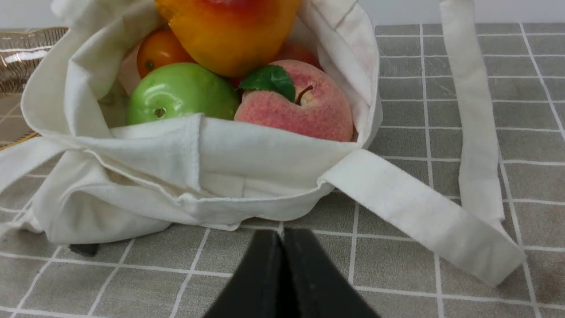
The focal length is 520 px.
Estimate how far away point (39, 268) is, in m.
0.293
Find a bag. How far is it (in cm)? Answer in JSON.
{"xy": [141, 177], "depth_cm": 29.1}
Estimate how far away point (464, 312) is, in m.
0.256
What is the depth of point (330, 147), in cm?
28.0
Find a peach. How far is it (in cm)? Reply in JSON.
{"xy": [316, 116], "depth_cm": 30.4}
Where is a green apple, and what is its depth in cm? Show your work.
Pixel: (182, 90)
Opposite edges: (130, 94), (233, 89)
Span in pixels = √((233 - 130)² + (94 - 89)²) = 103 px
True span ≈ 6.3 cm
Distance from the camera = focal length × true span / span in pixels = 520 × 6.3 / 103 = 31.8 cm
